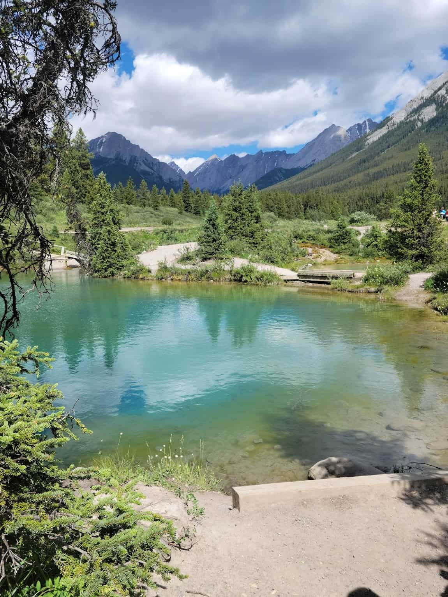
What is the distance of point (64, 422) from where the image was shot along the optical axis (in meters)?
4.07

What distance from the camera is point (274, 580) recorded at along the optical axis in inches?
152

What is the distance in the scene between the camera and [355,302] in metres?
24.4

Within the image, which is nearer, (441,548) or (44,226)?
(441,548)

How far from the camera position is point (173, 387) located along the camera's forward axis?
36.0ft

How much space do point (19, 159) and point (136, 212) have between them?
6152cm

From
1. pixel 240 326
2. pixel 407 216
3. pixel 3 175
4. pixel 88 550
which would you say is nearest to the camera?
pixel 88 550

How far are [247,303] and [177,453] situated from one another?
17.1m

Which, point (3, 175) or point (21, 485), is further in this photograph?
point (3, 175)

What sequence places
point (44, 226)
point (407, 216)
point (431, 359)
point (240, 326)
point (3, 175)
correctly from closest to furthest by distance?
point (3, 175) < point (431, 359) < point (240, 326) < point (407, 216) < point (44, 226)

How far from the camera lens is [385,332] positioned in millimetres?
16531

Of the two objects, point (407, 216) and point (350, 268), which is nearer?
point (407, 216)

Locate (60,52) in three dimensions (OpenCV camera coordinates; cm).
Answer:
(-190, -286, 437)

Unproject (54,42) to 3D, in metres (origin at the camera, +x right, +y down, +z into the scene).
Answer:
(-1.95, -2.94, 4.33)

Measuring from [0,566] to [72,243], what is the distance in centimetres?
4851

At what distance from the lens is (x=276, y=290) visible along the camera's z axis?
2972 centimetres

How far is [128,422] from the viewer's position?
8.84m

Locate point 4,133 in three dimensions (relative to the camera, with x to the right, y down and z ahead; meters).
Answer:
(-2.32, -1.75, 3.98)

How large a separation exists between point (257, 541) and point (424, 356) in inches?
430

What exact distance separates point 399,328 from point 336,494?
13.7 metres

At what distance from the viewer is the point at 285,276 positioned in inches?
1314

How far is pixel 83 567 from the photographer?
2.56m

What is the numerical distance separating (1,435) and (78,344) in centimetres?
1326
